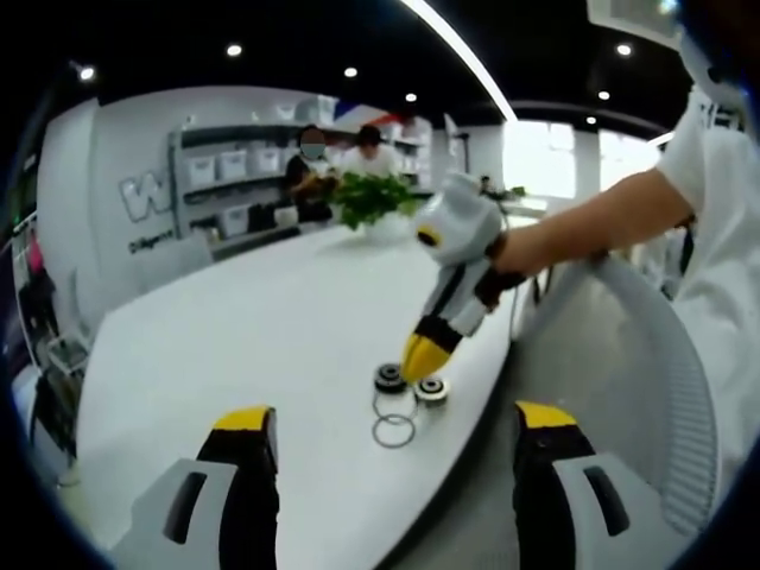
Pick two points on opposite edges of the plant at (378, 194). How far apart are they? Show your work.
Physical size ≈ 28.1 cm
Edge pixels: (337, 205), (408, 187)
Size in pixels = √((408 - 337)² + (205 - 187)²) = 73 px
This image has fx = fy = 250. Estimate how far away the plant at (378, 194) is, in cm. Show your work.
Depth = focal length × physical size / size in pixels = 250 × 28.1 / 73 = 96.2 cm
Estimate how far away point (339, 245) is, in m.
1.034
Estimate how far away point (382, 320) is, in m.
0.460
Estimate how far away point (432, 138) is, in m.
4.576
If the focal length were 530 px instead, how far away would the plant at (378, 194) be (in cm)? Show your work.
Depth = focal length × physical size / size in pixels = 530 × 28.1 / 73 = 204.0 cm
